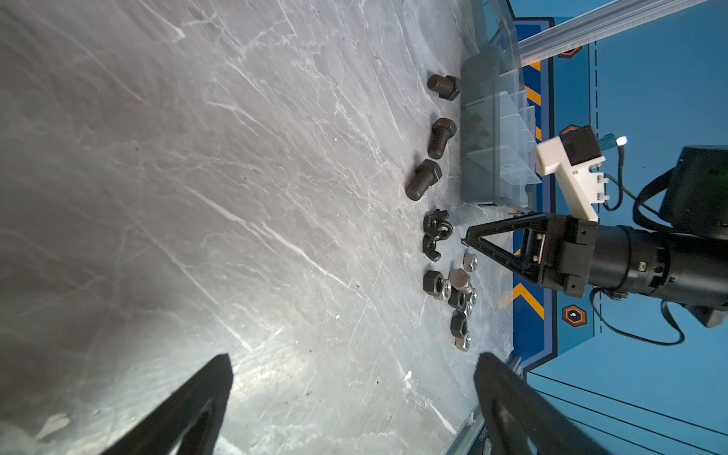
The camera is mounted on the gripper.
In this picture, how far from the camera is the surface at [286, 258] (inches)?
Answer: I'd say 6.2in.
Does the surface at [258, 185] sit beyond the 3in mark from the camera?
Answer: yes
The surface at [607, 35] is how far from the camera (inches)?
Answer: Around 21.9in.
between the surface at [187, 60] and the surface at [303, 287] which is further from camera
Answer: The surface at [303, 287] sits farther back.
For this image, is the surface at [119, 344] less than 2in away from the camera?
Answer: no
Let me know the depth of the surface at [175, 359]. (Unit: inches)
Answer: It's 4.6in away.
